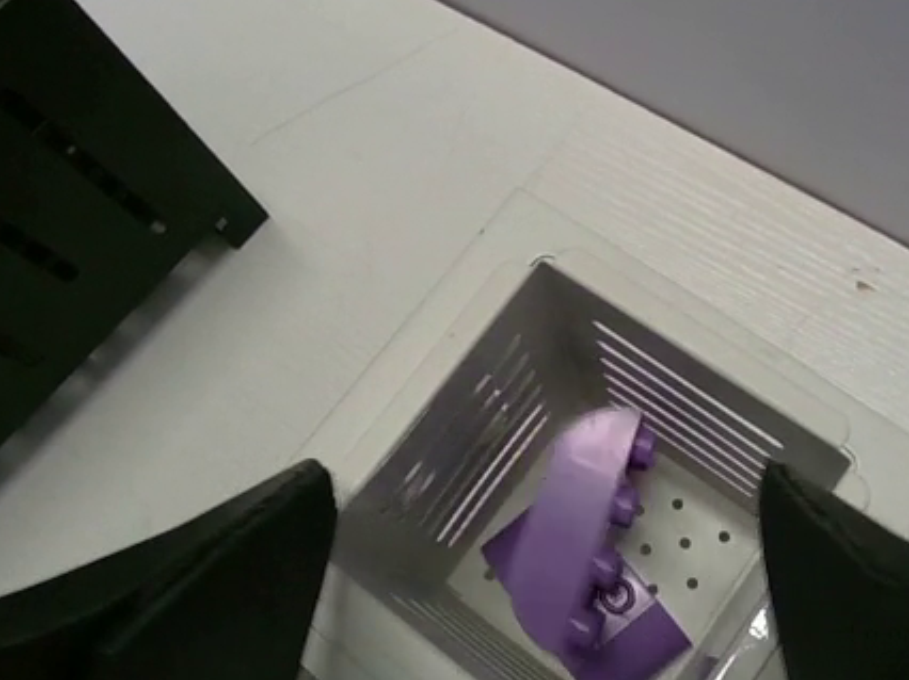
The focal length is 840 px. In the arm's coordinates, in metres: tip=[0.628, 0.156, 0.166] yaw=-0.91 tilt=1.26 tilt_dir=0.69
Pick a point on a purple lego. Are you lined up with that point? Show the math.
Purple lego: at (568, 525)
Spot straight below the gripper: (578, 549)
Error right in the image ≈ -0.003 m
Error up in the image ≈ 0.006 m
Image right, in the arm's axes = (cos(yaw), sin(yaw)) = (cos(-0.91), sin(-0.91)) = (0.614, -0.790)
Image up, in the arm's axes = (-sin(yaw), cos(yaw)) = (0.790, 0.614)
Move = error right * image right + error up * image up = -0.003 * (0.614, -0.790) + 0.006 * (0.790, 0.614) = (0.003, 0.006) m
Goal = tip + move = (0.628, 0.156) + (0.003, 0.006) = (0.631, 0.162) m
Distance to move = sqrt(0.003^2 + 0.006^2) = 0.007 m
Lined up (within 0.02 m)? 0.007 < 0.02, so yes
